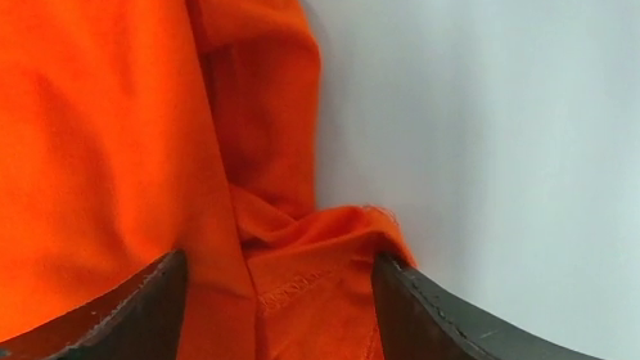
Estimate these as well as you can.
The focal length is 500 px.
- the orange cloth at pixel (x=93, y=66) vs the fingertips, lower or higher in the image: higher
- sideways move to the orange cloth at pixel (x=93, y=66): 0.051 m to the left
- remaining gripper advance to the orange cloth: 0.035 m
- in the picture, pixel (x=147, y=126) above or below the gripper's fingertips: above
